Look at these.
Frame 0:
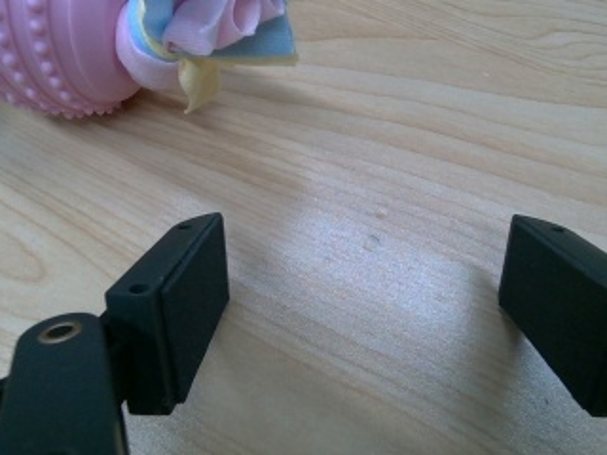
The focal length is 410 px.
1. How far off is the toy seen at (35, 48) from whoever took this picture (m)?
0.100 m or so.
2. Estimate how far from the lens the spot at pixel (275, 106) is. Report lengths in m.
Close to 0.135 m.
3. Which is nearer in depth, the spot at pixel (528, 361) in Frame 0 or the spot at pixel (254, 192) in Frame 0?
The spot at pixel (528, 361) in Frame 0 is closer to the camera.
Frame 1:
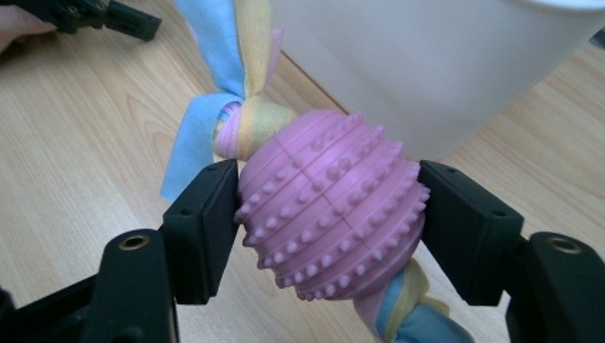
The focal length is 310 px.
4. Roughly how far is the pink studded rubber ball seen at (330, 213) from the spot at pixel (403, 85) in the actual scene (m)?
They're about 0.115 m apart.
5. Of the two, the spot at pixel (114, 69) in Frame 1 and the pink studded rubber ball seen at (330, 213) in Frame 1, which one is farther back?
The spot at pixel (114, 69) in Frame 1.
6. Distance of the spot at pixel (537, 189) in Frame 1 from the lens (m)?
I'd say 0.231 m.
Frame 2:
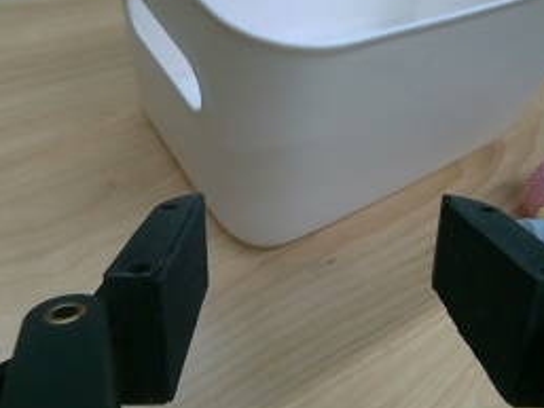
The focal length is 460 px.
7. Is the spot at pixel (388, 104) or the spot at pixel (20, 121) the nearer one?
That's the spot at pixel (388, 104).
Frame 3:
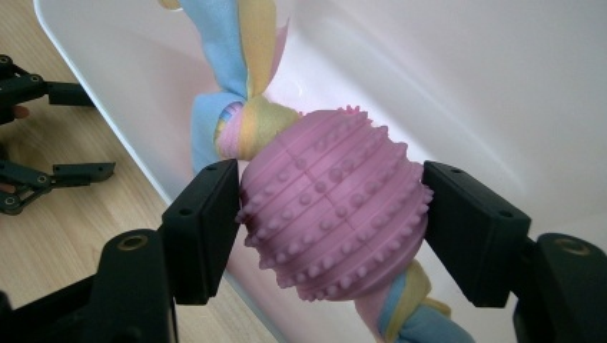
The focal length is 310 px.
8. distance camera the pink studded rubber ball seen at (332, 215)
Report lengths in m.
Around 0.078 m.
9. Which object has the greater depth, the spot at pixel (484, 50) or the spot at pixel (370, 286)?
The more distant is the spot at pixel (484, 50).
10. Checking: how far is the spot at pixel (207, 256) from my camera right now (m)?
Its depth is about 0.071 m.
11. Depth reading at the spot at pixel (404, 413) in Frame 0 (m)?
Roughly 0.089 m.
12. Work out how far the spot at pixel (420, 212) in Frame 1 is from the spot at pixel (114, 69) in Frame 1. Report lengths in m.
It comes to 0.289 m.
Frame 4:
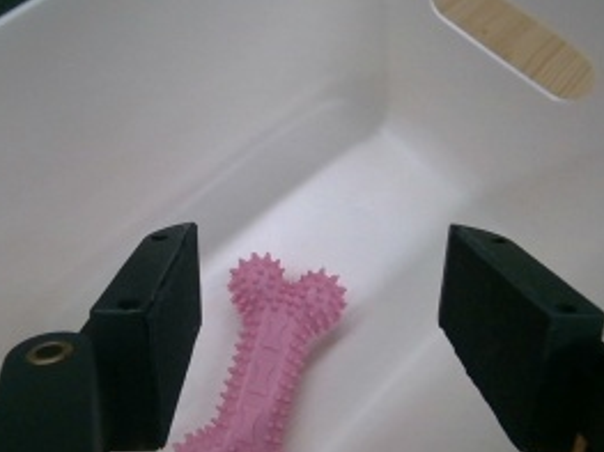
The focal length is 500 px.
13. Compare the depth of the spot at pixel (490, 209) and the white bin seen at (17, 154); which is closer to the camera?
That's the white bin seen at (17, 154).
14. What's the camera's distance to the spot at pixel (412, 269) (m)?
Looks like 0.279 m.
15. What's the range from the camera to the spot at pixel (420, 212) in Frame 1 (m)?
I'd estimate 0.085 m.
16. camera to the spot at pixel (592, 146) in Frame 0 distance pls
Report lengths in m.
It's about 0.121 m away.
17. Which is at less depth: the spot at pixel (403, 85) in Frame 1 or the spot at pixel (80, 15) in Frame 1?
The spot at pixel (403, 85) in Frame 1 is nearer the lens.
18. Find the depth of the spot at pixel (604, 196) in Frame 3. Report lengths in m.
Depth: 0.187 m.
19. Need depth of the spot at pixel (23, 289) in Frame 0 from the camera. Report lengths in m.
Maybe 0.110 m.
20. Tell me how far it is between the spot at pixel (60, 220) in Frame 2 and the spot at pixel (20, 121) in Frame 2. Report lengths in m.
Somewhere around 0.091 m.
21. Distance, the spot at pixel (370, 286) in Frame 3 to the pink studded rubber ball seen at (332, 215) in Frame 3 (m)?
I get 0.021 m.
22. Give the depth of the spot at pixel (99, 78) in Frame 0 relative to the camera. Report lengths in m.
About 0.112 m from the camera.
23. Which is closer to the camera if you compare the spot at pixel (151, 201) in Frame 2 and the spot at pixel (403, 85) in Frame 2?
The closer one is the spot at pixel (403, 85) in Frame 2.
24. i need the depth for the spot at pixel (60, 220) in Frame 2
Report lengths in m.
Maybe 0.269 m.
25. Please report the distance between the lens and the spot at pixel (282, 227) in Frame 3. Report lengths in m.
Maybe 0.081 m.
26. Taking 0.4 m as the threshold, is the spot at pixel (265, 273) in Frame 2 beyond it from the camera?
No.
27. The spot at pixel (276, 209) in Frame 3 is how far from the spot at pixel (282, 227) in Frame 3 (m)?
Roughly 0.005 m.
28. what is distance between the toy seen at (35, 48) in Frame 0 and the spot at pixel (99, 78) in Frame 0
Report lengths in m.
0.015 m or so.
